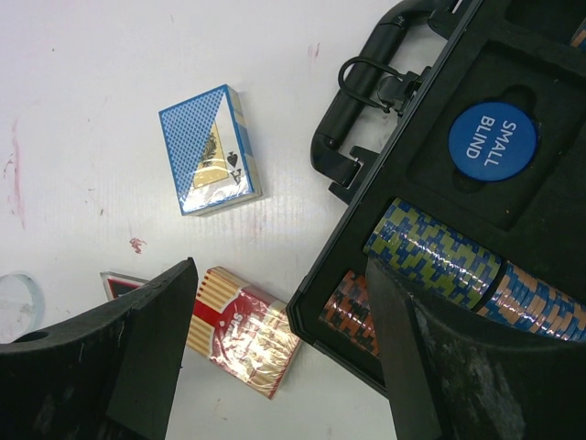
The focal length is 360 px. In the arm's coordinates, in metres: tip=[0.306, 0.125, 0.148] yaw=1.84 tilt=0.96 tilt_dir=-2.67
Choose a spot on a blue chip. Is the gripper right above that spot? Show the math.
Blue chip: pixel (493, 137)
Where the gripper would land: (321, 259)
Gap right in the picture ~ 0.105 m
Gap up in the picture ~ 0.075 m
Picture right, in the arm's axes = (cos(yaw), sin(yaw)) = (cos(1.84), sin(1.84)) = (-0.266, 0.964)
Picture up, in the arm's axes = (-sin(yaw), cos(yaw)) = (-0.964, -0.266)
Move = gap right * picture right + gap up * picture up = 0.105 * (-0.266, 0.964) + 0.075 * (-0.964, -0.266) = (-0.100, 0.081) m
New position = tip + move = (0.306, 0.125) + (-0.100, 0.081) = (0.206, 0.206) m
Distance to move = sqrt((-0.100)**2 + 0.081**2) = 0.129 m
Lined up (within 0.02 m)? 0.129 >= 0.02, so no
